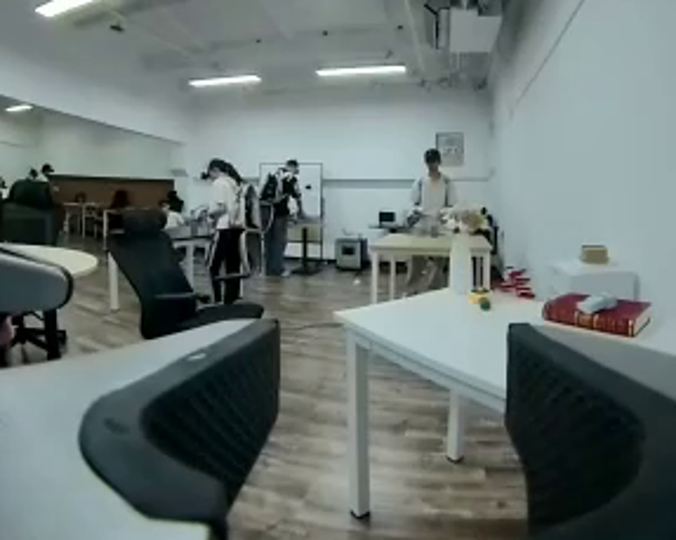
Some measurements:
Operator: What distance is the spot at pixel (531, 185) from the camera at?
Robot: 2.950 metres.
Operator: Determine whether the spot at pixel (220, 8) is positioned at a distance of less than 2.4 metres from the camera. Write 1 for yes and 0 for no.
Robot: 0
